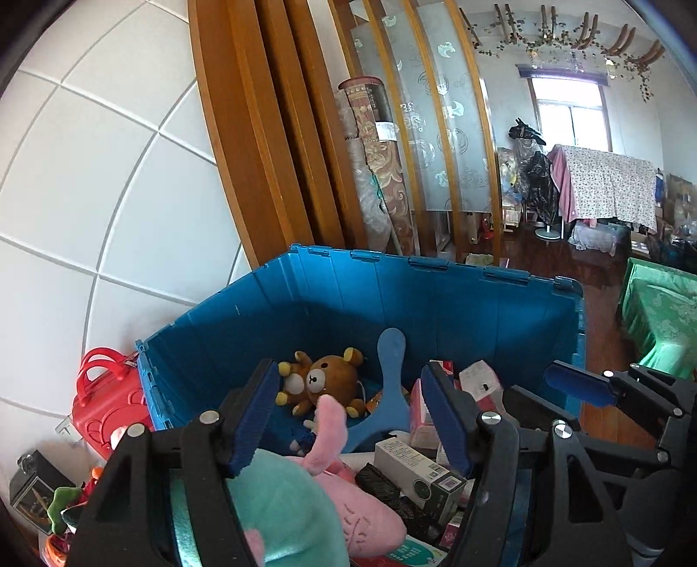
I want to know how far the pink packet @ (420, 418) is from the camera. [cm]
32.5 cm

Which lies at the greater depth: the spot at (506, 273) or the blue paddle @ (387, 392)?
the blue paddle @ (387, 392)

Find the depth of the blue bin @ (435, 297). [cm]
38.6 cm

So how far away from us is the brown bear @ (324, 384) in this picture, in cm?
49.7 cm

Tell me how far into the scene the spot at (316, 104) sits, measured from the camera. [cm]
77.6 cm

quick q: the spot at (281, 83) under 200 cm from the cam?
yes

